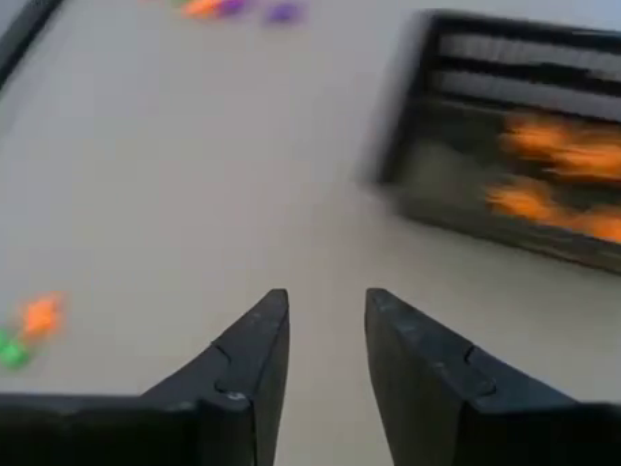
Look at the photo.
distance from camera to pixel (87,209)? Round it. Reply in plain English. Looking through the camera, pixel (87,209) is about 0.27 m away.
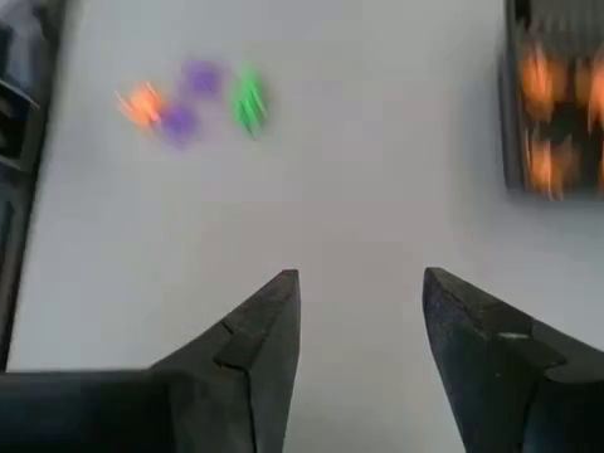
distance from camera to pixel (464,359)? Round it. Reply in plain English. Looking through the camera, pixel (464,359) is about 0.08 m away.
